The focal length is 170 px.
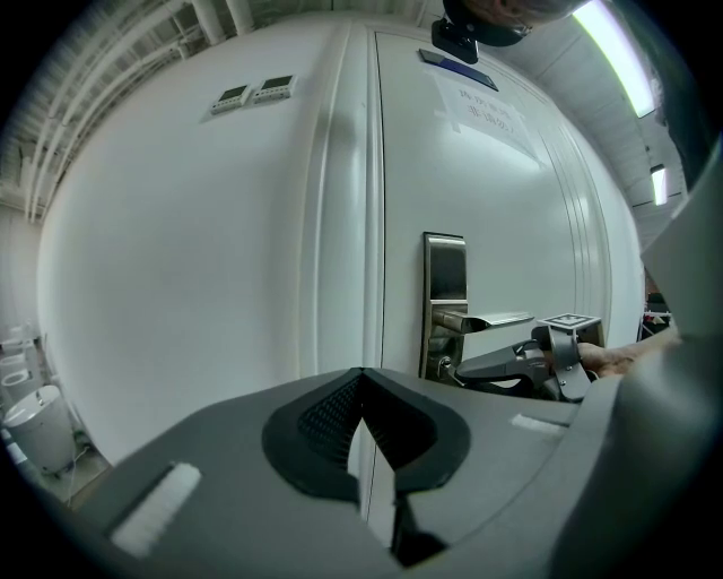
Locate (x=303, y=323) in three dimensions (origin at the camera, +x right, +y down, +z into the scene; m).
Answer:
(-0.069, 0.044, 0.197)

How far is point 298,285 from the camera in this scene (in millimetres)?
199

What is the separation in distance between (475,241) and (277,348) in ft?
1.125

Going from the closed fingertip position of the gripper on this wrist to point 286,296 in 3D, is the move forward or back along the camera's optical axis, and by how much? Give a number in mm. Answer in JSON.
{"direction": "forward", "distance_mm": 102}

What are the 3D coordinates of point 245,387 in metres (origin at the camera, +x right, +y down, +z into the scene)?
(-0.173, 0.151, 0.207)

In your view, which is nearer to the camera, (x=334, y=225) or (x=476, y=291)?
(x=334, y=225)

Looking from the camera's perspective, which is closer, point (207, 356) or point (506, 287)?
point (207, 356)

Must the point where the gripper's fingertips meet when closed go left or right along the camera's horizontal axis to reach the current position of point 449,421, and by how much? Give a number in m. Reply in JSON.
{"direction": "right", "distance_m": 0.024}

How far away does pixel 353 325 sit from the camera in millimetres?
216

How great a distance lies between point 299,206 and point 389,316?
197 mm

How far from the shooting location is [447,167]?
244 mm

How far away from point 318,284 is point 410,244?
0.140 meters

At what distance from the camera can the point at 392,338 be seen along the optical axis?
23.3cm

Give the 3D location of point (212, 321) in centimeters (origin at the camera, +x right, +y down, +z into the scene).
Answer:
(-22.0, 5.1, 20.6)

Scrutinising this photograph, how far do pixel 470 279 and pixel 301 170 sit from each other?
0.310 m

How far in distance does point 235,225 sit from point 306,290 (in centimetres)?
15.2

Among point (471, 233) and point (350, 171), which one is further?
point (471, 233)

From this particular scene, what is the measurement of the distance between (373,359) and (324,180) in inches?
9.88

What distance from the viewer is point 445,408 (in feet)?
0.184

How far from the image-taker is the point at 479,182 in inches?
9.81

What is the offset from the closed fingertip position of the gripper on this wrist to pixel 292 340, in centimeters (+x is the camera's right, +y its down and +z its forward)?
(-9.9, 1.7, 10.2)

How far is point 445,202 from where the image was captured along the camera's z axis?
0.242 meters

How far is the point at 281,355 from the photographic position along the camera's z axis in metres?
0.211

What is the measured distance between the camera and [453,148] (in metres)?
0.246

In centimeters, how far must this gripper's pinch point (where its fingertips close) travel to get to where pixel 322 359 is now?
11.3
